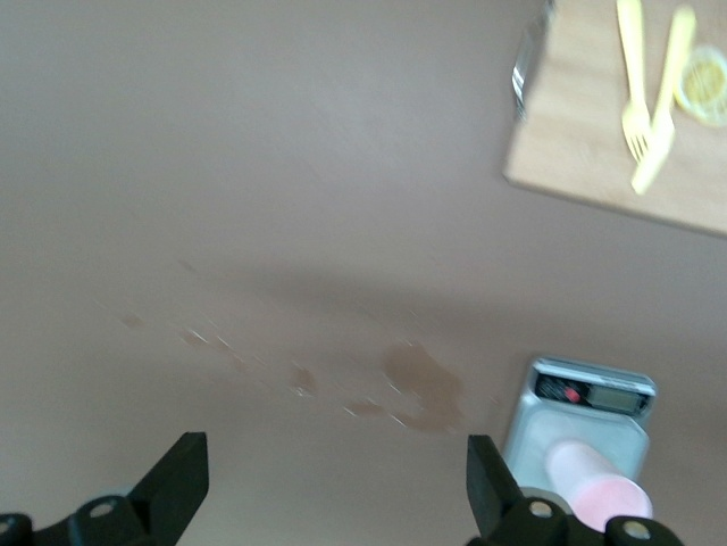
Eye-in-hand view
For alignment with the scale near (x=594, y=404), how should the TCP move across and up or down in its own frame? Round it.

The alignment correction needed for the scale near (x=594, y=404) in the tool frame is 0.27 metres to the right and 0.11 metres down.

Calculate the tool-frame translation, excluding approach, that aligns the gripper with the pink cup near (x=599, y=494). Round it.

The sideways and vertical offset from the gripper's axis to the pink cup near (x=599, y=494) is 0.22 metres to the right and 0.16 metres down.

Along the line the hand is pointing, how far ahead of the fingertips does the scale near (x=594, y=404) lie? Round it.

0.33 metres from the fingertips.

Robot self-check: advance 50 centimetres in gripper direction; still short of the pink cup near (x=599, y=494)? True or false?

False.

